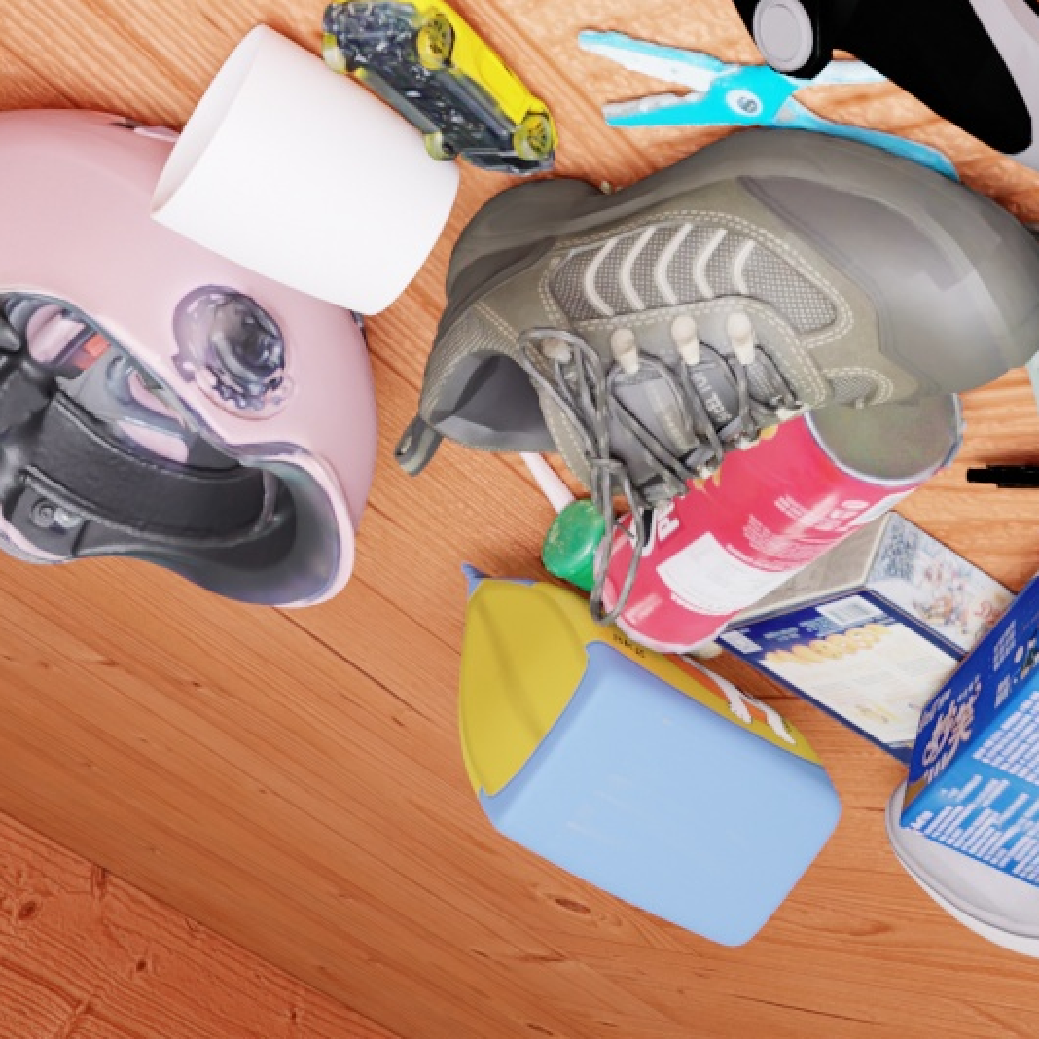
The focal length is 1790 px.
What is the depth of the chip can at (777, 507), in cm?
75.0
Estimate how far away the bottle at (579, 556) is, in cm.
89.6
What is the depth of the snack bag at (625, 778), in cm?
90.9
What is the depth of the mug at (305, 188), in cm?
67.6
